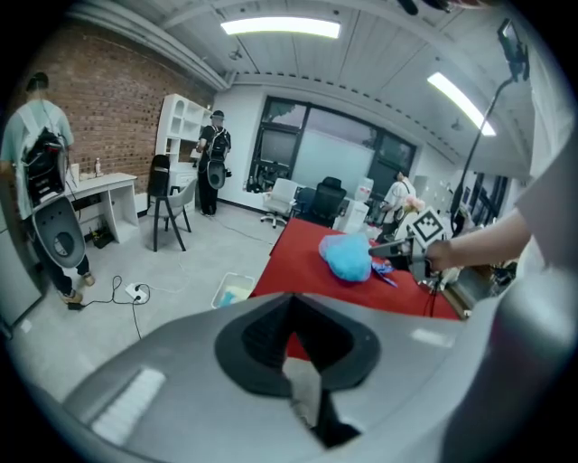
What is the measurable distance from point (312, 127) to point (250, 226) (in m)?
2.455

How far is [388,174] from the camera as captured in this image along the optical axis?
8.874 feet

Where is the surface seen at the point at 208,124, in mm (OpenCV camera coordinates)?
(-1638, -2029, 2094)

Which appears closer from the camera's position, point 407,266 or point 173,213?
point 407,266

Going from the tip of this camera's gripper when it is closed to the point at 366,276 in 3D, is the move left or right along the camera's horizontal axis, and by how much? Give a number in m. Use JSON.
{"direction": "right", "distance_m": 0.233}

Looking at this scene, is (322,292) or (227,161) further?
(227,161)

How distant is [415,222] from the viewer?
23.2cm

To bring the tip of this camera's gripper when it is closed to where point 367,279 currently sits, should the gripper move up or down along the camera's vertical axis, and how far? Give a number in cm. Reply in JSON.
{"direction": "down", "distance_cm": 13.6}

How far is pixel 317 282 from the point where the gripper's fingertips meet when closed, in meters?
0.291

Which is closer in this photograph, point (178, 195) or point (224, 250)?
point (178, 195)

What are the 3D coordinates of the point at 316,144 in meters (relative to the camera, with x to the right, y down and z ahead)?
(0.560, -1.792, 2.693)

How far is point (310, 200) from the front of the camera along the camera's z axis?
2.572 meters

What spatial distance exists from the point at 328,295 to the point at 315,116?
3.381 m

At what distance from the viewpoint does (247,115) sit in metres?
2.292

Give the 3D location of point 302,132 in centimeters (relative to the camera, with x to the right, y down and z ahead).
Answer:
(24.5, -203.5, 261.7)

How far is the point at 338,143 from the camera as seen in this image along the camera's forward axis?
2.633 metres

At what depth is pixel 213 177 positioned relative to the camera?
1911 mm

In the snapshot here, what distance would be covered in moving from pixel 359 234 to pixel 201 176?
2.375 metres

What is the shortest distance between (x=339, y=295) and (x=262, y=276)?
8.46 inches

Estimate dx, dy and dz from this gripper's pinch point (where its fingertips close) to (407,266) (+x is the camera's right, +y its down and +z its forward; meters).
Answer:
(0.284, 0.046, 0.164)

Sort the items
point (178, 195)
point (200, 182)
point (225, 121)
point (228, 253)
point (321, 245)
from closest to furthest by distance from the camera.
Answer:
point (321, 245) → point (178, 195) → point (228, 253) → point (200, 182) → point (225, 121)

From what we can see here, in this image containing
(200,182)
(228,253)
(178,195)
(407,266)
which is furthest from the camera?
(200,182)

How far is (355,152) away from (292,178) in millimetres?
1545

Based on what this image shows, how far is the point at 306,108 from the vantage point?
2.425 metres

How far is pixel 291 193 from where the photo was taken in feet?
8.668

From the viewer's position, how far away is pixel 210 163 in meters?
1.806

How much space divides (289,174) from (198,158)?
1.973m
